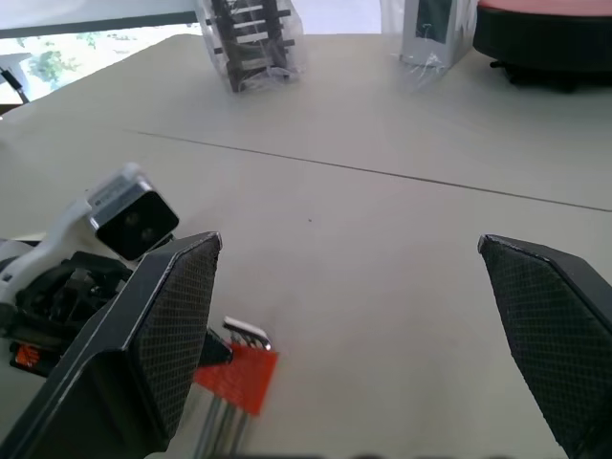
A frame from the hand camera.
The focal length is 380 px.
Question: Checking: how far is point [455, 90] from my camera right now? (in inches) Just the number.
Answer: 16.2

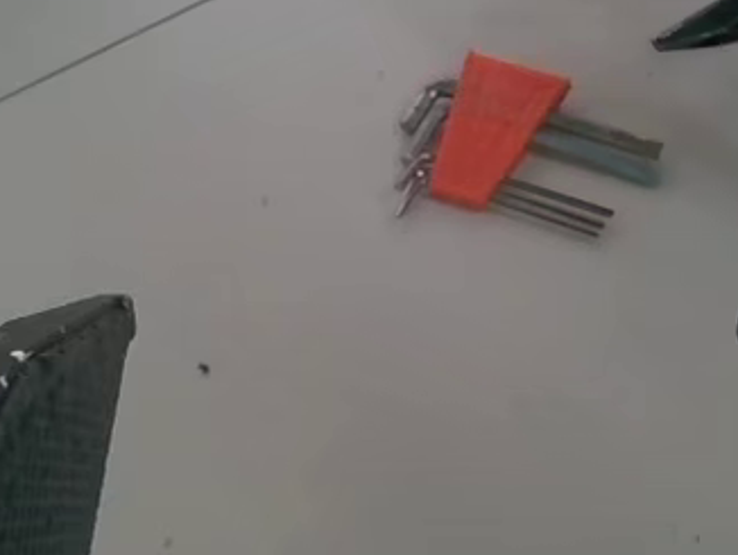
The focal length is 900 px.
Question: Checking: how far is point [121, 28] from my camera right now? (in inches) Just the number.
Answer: 10.2

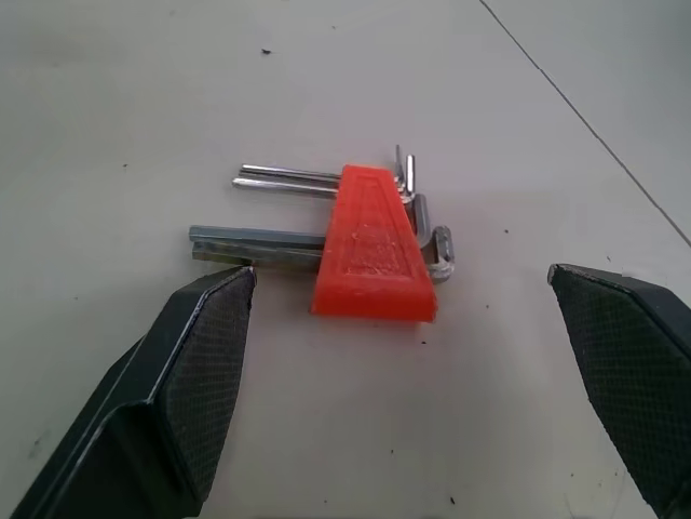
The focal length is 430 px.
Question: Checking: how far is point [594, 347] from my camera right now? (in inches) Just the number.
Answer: 3.3

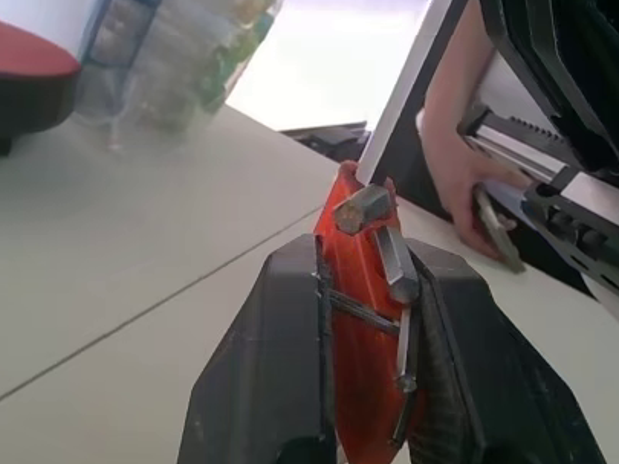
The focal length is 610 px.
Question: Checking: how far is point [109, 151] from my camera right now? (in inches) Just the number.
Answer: 19.9

